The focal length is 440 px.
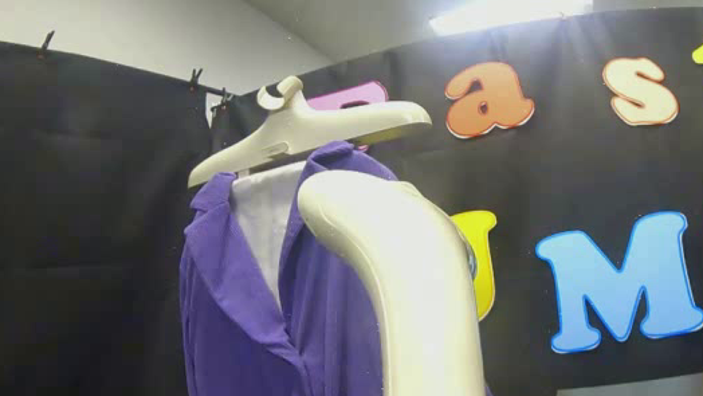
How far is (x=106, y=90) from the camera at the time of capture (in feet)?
3.815

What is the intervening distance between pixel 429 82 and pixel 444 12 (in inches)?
90.85

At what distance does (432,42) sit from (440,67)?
0.118 metres

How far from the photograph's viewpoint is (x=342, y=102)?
1.261 meters

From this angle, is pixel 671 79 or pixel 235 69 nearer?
pixel 671 79

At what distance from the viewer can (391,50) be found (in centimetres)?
128.8

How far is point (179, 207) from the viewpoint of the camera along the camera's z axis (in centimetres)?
121.8

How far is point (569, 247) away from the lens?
0.869 meters

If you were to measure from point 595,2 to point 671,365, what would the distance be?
3.083 metres

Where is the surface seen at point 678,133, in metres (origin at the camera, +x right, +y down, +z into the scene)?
(0.733, -0.207, 0.807)

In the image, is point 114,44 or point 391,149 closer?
point 391,149

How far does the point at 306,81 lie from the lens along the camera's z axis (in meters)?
1.358

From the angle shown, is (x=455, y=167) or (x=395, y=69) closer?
(x=455, y=167)

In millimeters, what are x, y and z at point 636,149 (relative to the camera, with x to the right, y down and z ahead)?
(637, -152, 852)

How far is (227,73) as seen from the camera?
2477mm

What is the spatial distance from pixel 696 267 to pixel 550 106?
0.566 meters

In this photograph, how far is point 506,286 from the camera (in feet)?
3.015

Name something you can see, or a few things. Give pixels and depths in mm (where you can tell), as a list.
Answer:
- white hanger [302, 128]
- purple jacket [268, 369]: 464 mm
- cream garment steamer [429, 395]: 105 mm
